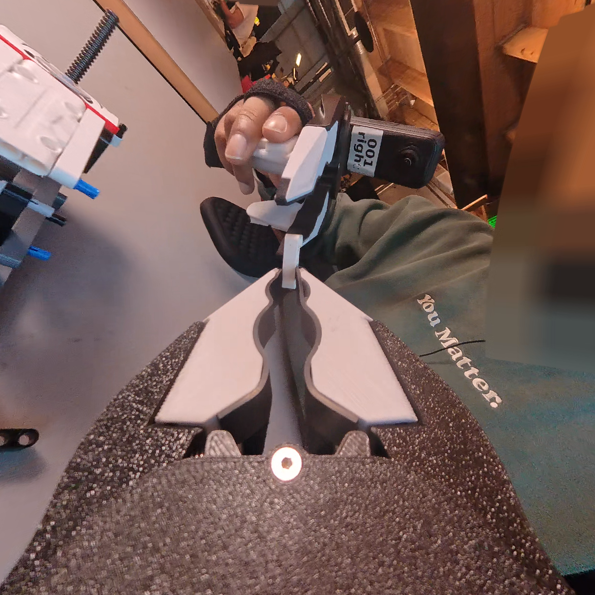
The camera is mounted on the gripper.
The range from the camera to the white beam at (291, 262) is 14.7 cm.
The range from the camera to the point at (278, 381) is 30.1 cm.
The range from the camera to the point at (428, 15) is 322.3 cm.
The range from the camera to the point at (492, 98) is 354.1 cm.
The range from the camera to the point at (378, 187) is 448.4 cm.
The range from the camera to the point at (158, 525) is 4.3 cm.
